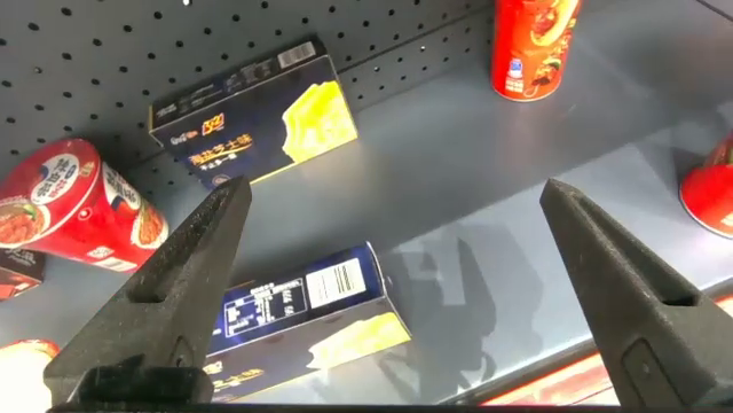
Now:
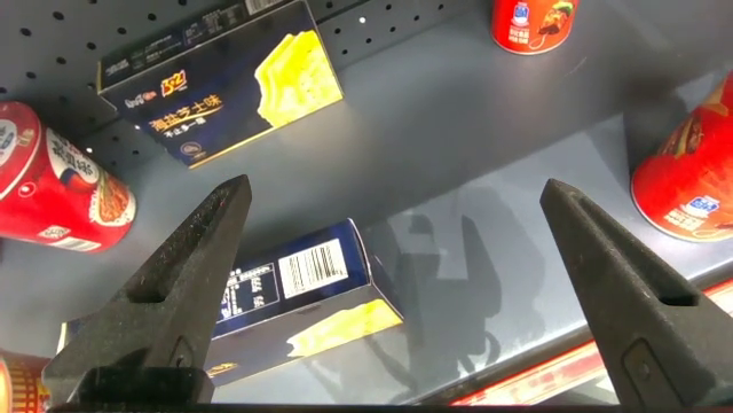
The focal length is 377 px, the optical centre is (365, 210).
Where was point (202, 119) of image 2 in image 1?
[233, 155]
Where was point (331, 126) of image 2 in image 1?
[348, 162]
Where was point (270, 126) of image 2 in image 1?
[293, 162]
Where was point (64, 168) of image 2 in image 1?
[114, 195]
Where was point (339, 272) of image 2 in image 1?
[358, 286]
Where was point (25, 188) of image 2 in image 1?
[84, 213]
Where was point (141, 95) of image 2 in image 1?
[184, 134]
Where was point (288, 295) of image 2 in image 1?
[314, 305]
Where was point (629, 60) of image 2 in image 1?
[615, 106]
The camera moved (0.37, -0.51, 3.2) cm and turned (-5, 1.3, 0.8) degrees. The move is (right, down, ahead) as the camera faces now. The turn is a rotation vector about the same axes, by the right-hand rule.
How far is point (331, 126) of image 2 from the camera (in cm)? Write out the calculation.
Match in image 1: (348, 162)
Lens distortion: small
Without the rotation = (348, 162) rotated by (5, -1.3, -0.8) degrees = (338, 128)
Disparity in x = 338 - 331 = 7 px, too small to triangulate
Depth: about 33.5 cm
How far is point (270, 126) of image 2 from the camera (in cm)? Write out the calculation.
Match in image 1: (293, 162)
Lens distortion: small
Without the rotation = (293, 162) rotated by (5, -1.3, -0.8) degrees = (282, 129)
Disparity in x = 282 - 270 = 12 px
Pixels from centre = 282 - 365 = -83 px
Depth = (focal length * move right - pixels from centre * move ahead) / disparity = (377 * 0.37 - (-83) * 3.2) / 12 = (139.49 - (-265.6)) / 12 = 405.09 / 12 = 33.8 cm
